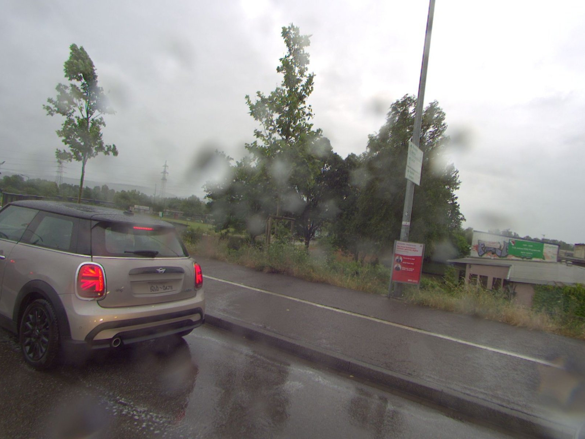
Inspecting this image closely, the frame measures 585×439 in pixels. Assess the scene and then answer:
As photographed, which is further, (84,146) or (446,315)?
(84,146)

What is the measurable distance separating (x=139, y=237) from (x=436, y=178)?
32.7m

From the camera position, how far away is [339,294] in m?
7.70

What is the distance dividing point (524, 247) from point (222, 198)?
40278mm

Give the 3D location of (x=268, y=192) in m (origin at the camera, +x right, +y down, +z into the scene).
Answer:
(-2.58, -2.85, 39.61)

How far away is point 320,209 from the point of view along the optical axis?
40.4 meters

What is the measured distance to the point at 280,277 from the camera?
9.10 m

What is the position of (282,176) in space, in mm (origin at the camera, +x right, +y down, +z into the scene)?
(-301, -1326, 11504)

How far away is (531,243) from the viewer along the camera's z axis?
156ft

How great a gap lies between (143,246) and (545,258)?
5541 cm

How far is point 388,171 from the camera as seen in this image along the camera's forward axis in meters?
33.9

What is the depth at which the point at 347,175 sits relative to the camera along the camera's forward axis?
129 ft

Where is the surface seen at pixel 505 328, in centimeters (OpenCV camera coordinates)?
(387, 190, 644)

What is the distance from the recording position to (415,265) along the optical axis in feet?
26.0

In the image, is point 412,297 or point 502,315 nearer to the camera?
point 502,315

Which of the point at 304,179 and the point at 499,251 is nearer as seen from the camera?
the point at 304,179

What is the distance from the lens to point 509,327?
21.2ft

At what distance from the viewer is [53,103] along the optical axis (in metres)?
16.7

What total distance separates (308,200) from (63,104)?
28.4 m

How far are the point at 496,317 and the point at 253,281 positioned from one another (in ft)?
16.6

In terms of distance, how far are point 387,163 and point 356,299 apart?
2705 centimetres

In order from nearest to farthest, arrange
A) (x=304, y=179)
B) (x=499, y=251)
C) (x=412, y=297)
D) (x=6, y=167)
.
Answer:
(x=412, y=297)
(x=304, y=179)
(x=6, y=167)
(x=499, y=251)

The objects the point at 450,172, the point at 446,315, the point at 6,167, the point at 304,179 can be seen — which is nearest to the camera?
the point at 446,315
